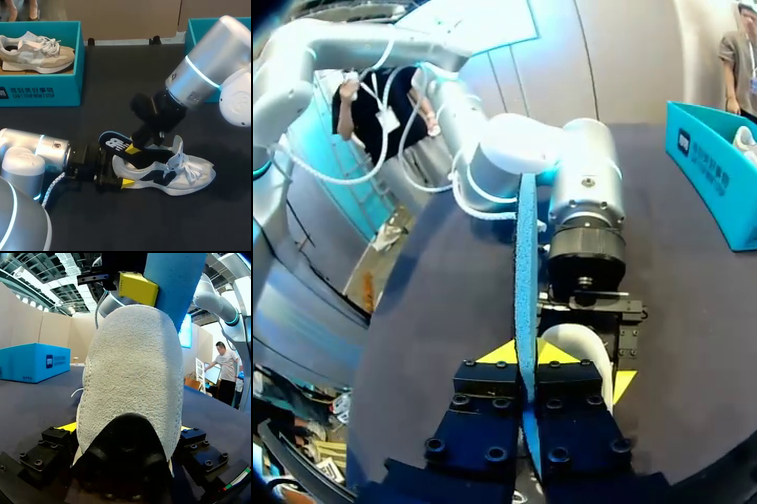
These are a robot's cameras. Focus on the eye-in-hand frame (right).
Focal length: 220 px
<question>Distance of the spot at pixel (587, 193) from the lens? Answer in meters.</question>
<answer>0.224m</answer>
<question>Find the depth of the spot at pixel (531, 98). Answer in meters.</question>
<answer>1.523m</answer>
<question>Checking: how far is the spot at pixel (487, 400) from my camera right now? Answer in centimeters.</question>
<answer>7.0cm</answer>
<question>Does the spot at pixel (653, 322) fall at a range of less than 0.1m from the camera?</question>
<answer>no</answer>
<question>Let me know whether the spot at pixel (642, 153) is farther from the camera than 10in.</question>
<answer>yes</answer>
